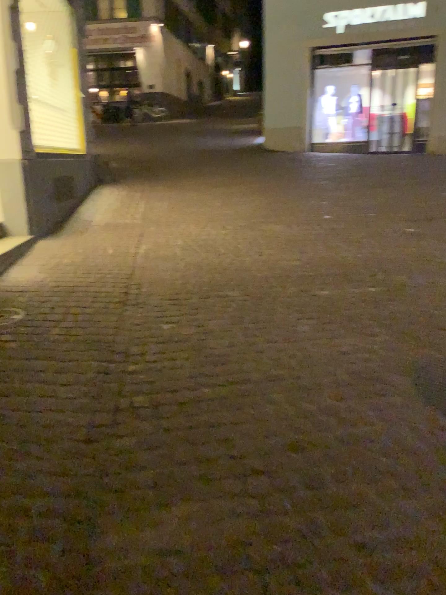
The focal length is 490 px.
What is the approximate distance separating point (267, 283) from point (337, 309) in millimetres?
679

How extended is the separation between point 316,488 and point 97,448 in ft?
2.95

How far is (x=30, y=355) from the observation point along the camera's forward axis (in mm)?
2752

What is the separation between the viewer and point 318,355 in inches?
109

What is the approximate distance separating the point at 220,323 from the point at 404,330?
1152mm

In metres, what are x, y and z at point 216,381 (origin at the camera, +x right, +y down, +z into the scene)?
(-0.03, 0.47, 2.55)

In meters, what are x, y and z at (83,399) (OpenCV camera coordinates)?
(-0.67, 0.53, 2.39)

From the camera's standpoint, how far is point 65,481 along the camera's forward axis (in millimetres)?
1873

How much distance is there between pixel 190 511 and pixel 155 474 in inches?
9.5

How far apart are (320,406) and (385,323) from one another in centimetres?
108

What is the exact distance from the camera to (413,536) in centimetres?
162

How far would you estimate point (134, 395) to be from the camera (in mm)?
2443

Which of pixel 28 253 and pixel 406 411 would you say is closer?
pixel 406 411

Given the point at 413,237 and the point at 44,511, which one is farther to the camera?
the point at 413,237

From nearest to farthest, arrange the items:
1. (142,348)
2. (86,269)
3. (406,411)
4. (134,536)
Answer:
(134,536) → (406,411) → (142,348) → (86,269)

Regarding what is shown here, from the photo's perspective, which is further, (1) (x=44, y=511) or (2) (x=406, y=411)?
(2) (x=406, y=411)

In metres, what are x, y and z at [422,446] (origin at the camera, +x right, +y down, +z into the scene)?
(0.83, 0.64, 2.03)

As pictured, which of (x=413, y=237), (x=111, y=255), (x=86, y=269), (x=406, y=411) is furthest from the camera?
(x=413, y=237)

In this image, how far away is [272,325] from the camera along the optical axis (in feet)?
10.4

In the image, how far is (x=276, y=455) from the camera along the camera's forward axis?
6.56 feet

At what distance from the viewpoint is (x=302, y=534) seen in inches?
64.4

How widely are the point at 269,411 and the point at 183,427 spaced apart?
0.41m

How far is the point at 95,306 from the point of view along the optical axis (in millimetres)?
3445
